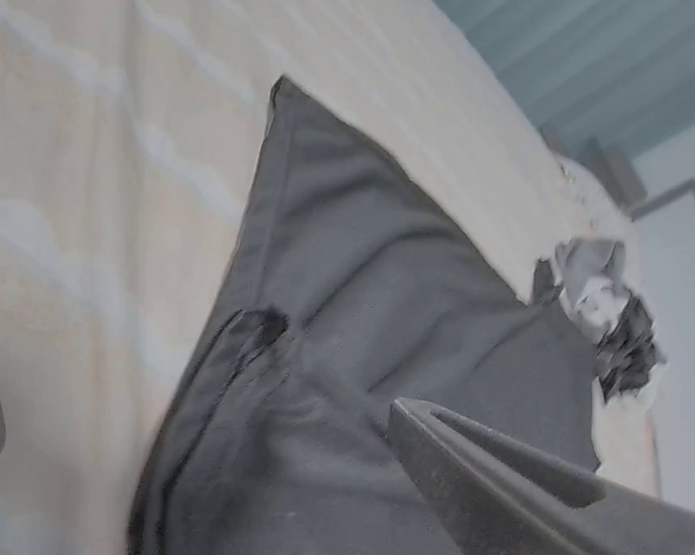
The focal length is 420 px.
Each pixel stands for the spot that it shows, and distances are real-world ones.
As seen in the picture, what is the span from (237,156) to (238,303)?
0.08m

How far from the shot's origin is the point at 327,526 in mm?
157

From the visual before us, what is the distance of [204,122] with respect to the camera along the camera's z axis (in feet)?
0.62

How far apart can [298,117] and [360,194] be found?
0.199ft

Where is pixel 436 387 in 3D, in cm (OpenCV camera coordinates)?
(5.6, 6.7, 26.9)

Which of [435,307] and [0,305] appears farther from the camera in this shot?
[435,307]

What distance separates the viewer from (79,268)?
12.0 centimetres

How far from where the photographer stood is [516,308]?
45.7 centimetres

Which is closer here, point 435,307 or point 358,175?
point 358,175

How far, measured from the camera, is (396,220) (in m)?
0.29

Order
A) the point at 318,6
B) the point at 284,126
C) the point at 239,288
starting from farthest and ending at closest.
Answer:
the point at 318,6 > the point at 284,126 > the point at 239,288

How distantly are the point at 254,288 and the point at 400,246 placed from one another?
13.7 cm

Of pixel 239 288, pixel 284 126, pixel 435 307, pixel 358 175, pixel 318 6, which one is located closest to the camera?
pixel 239 288

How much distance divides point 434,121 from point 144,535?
0.48 meters

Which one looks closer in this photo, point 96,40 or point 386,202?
point 96,40

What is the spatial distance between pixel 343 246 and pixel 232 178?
74 millimetres

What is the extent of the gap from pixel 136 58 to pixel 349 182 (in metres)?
0.14

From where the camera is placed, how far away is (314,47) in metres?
0.32

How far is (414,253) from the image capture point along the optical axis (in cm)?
30.1

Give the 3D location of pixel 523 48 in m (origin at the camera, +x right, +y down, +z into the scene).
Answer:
(0.705, -0.798, 1.458)

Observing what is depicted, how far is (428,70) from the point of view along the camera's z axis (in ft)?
1.89

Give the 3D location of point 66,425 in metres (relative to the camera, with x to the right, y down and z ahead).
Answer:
(-0.078, 0.048, 0.104)

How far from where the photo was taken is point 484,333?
0.36 metres
